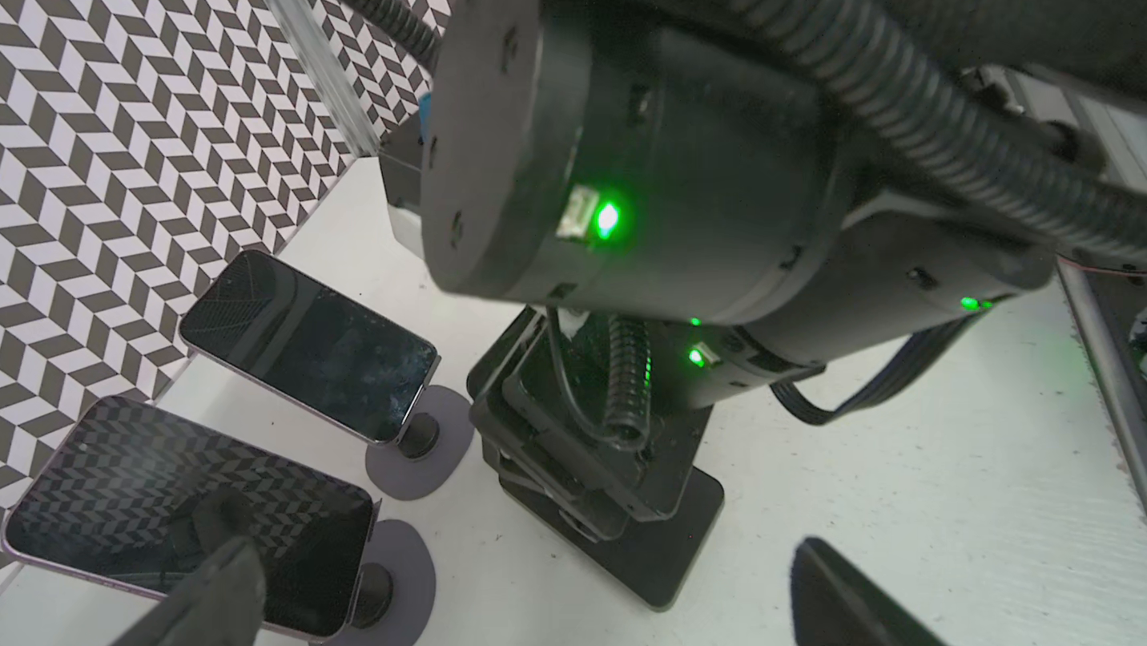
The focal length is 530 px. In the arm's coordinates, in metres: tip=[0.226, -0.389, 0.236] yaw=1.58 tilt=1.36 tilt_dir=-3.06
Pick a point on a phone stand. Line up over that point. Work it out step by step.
Phone stand: at (395, 595)
Going straight down, the gripper lands: below the image
Offset right in the image ≈ -0.152 m
Offset up in the image ≈ 0.089 m
Image right, in the arm's axes = (cos(yaw), sin(yaw)) = (cos(1.58), sin(1.58)) = (-0.009, 1.000)
Image up, in the arm's axes = (-sin(yaw), cos(yaw)) = (-1.000, -0.009)
Move = offset right · image right + offset up · image up = -0.152 · (-0.009, 1.000) + 0.089 · (-1.000, -0.009) = (-0.088, -0.153) m
Target = tip + move = (0.226, -0.389) + (-0.088, -0.153) = (0.138, -0.542) m
Distance to move = √((-0.088)² + (-0.153)²) = 0.177 m
Already lined up (within 0.02 m)? 0.177 ≥ 0.02, so no
